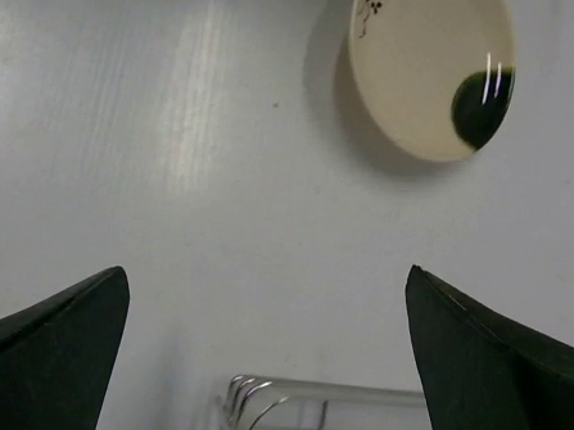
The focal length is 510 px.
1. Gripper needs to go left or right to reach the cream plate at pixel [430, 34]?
right
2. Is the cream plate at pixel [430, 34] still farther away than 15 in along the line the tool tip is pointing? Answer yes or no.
No
